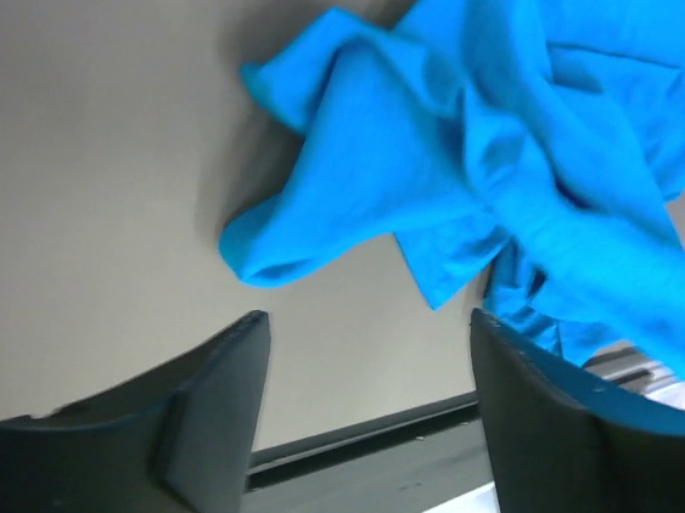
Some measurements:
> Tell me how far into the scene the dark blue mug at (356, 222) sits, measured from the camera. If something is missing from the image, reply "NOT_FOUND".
NOT_FOUND
